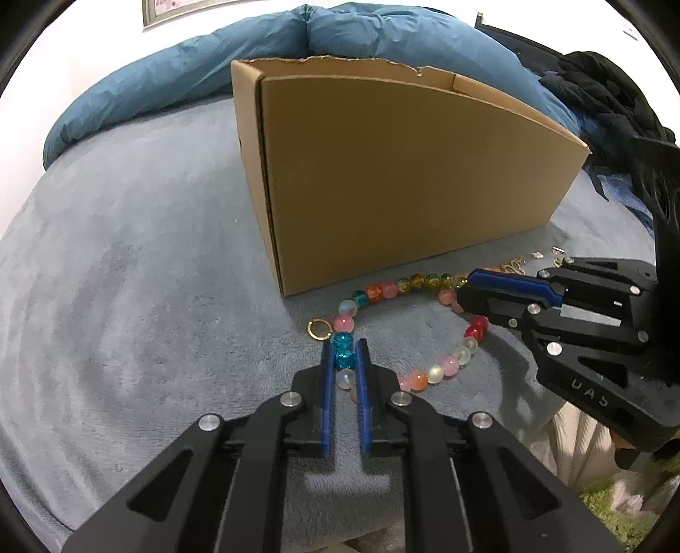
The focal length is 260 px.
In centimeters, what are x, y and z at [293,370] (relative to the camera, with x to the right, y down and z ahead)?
(-2.2, 4.0, 11.9)

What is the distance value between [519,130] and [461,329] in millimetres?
120

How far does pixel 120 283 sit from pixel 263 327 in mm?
120

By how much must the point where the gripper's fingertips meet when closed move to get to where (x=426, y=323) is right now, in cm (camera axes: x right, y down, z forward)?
(4.9, -1.3, 1.0)

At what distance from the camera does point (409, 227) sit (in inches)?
5.39

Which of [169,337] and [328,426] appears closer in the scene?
[328,426]

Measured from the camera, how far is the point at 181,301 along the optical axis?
13.6 cm

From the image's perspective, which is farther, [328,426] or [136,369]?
[136,369]

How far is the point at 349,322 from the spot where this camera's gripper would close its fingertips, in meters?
0.017

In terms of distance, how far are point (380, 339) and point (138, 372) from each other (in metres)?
0.134

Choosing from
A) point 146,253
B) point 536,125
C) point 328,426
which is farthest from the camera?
point 146,253

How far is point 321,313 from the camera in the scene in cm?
14.2

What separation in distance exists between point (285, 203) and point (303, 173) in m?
0.014

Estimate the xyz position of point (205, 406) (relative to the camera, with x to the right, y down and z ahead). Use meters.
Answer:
(-0.063, 0.057, 0.102)

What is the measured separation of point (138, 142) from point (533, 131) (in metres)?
0.555

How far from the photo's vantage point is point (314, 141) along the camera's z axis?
7.9cm

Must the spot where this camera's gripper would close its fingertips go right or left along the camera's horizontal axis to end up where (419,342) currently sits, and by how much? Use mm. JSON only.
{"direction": "right", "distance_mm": 43}

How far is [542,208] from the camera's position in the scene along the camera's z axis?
0.619 ft

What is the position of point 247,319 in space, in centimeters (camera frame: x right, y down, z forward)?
(-5.0, 1.8, 13.5)

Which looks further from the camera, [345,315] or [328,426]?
[345,315]

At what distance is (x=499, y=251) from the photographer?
0.187 meters

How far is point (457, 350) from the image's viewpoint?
0.428 feet

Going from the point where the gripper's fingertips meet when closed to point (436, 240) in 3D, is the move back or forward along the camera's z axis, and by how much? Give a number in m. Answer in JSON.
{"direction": "forward", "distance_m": 0.028}

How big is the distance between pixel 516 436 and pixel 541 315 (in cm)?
7.0

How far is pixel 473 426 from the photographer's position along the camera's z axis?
0.062 meters

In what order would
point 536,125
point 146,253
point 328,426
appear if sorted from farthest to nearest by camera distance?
point 146,253 → point 536,125 → point 328,426

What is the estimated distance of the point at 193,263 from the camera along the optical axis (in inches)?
6.15
